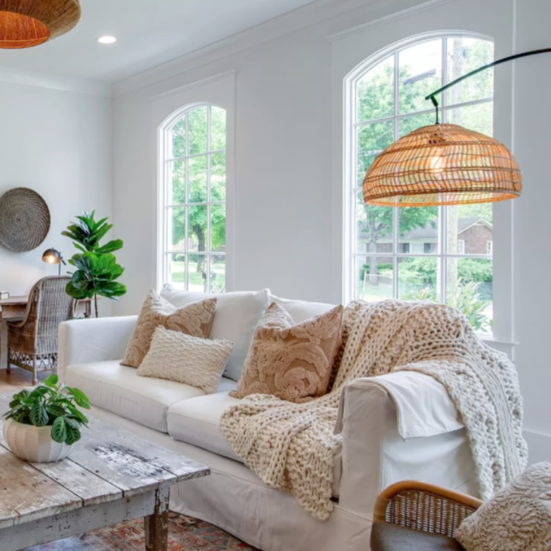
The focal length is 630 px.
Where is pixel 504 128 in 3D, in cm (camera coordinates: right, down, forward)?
(117, -75, 324)

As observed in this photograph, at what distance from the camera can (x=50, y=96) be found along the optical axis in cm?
595

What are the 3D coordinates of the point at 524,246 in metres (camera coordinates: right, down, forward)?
(1.25, -0.15, 3.19)

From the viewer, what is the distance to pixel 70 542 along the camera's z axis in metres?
2.42

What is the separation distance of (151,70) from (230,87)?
118 centimetres

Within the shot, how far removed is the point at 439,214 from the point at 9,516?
9.17 ft

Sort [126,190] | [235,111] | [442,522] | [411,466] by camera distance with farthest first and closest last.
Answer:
[126,190]
[235,111]
[411,466]
[442,522]

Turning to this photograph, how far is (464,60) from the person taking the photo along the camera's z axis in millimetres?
3557

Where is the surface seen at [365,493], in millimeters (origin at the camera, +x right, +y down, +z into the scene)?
(285, 694, 2020)

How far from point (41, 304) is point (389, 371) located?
351 cm

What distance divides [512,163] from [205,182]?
3530 mm

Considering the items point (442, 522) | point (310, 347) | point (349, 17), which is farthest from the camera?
point (349, 17)

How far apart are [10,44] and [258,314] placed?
1658 millimetres

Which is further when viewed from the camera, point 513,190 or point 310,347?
point 310,347

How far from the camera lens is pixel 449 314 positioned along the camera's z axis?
8.25 feet

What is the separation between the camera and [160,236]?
5.82 m

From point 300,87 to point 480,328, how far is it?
80.6 inches

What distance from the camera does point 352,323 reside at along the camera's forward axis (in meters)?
2.78

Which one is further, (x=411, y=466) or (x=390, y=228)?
(x=390, y=228)

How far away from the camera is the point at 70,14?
2105 mm

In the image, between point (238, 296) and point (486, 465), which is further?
point (238, 296)

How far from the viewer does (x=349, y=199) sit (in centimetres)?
411

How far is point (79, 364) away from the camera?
3586 millimetres
